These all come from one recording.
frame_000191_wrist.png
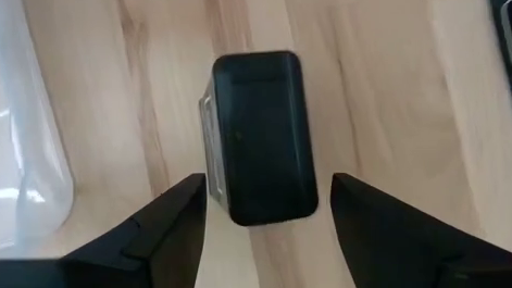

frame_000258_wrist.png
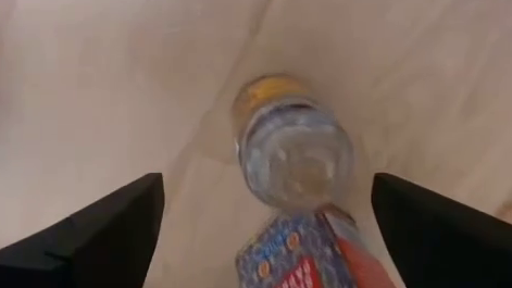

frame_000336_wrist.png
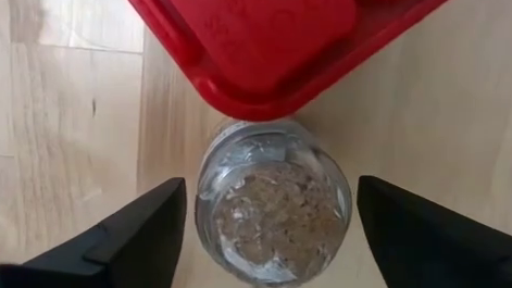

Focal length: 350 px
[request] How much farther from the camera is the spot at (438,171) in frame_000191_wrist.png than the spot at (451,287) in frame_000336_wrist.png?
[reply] 15.2 centimetres.
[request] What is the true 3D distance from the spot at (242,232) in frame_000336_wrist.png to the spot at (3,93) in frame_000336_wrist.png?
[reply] Around 10.4 centimetres.
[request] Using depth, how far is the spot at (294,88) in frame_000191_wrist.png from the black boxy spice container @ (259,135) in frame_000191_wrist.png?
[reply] Around 2.0 centimetres.
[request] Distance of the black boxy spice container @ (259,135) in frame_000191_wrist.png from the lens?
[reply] Around 11.5 centimetres.
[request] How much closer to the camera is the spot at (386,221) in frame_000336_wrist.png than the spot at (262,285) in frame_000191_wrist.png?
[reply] 10.3 centimetres.
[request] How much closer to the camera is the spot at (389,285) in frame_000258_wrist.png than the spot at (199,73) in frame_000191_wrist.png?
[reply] 4.7 centimetres.
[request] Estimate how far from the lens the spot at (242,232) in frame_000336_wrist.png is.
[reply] Around 7.6 centimetres.
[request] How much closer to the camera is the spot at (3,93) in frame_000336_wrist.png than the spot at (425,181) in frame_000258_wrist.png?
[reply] 7.6 centimetres.
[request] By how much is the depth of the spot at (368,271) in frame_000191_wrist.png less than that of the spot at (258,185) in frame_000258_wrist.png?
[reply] 3.9 centimetres.
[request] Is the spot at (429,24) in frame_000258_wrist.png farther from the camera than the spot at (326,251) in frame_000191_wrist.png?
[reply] No.
